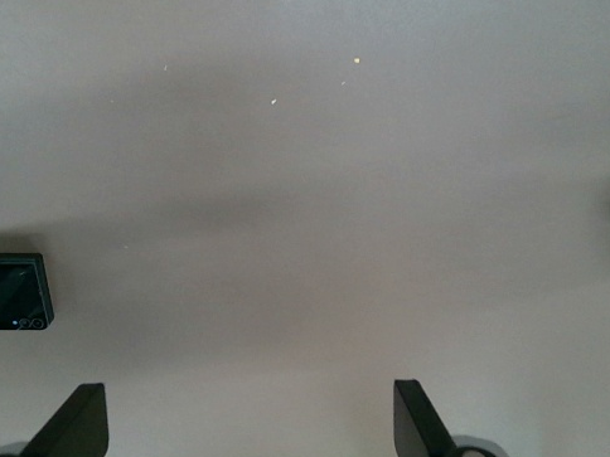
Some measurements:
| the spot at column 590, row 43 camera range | 422 mm |
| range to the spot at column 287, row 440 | 589 mm |
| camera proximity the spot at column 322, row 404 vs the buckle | No buckle in this image |
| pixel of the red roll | No red roll in this image |
